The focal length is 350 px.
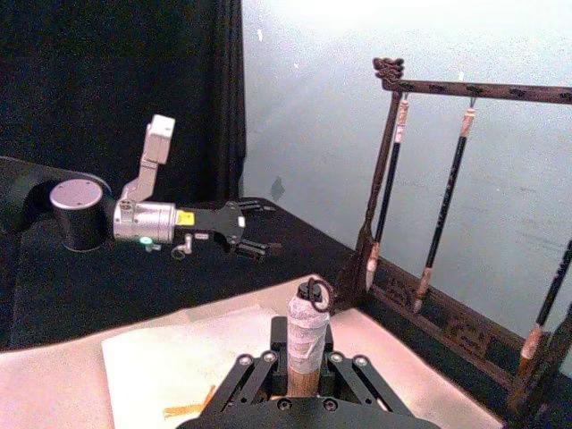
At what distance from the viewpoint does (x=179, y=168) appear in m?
1.107

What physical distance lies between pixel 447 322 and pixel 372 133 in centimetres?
39.9

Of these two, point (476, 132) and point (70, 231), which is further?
point (476, 132)

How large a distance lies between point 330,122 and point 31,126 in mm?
738

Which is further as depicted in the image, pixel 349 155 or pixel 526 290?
pixel 349 155

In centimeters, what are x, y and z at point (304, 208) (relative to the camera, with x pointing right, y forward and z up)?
(5.3, 91.7, 1.6)

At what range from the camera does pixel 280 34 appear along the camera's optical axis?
89.9 cm

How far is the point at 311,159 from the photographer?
2.836ft

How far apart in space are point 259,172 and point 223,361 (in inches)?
28.68

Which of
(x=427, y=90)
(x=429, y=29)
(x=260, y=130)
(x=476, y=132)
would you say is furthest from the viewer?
(x=260, y=130)

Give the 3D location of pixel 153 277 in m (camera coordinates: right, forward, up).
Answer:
(-0.226, 0.607, -0.109)

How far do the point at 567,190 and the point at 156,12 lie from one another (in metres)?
1.000

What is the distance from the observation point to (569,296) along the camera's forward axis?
450 millimetres

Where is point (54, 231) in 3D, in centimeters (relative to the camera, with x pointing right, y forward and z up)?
(-49.1, 74.6, -3.7)

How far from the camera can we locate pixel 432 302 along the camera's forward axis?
1.535ft

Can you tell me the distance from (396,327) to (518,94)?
34.8 centimetres

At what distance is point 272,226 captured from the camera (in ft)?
2.828

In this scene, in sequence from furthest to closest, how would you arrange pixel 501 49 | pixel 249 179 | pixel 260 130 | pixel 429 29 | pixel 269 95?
pixel 249 179 → pixel 260 130 → pixel 269 95 → pixel 429 29 → pixel 501 49

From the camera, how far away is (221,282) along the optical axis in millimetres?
608

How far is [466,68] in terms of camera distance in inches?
20.46

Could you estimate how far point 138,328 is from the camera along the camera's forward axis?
47.9 cm

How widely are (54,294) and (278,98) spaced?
2.253 feet

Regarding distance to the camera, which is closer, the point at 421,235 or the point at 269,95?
the point at 421,235
